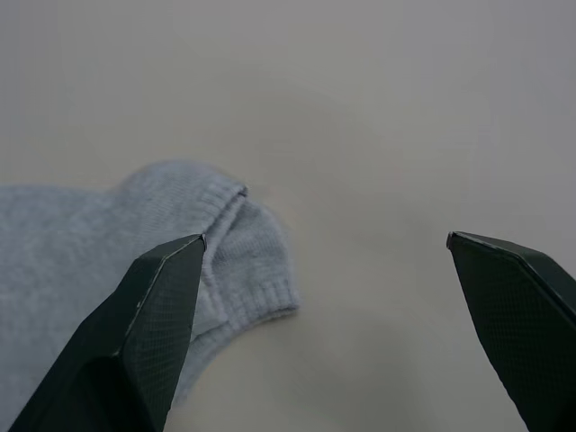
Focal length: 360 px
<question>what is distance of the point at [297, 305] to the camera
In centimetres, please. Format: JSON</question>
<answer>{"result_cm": 13.3}</answer>
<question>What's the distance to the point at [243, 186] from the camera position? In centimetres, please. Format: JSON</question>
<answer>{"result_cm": 14.5}</answer>
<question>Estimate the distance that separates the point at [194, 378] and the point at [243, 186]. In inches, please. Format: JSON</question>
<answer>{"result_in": 2.9}</answer>
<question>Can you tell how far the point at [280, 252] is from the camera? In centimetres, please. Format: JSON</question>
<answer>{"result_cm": 13.8}</answer>
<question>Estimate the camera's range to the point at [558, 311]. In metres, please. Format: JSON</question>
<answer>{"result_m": 0.060}</answer>
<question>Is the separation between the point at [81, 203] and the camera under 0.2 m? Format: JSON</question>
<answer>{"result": true}</answer>
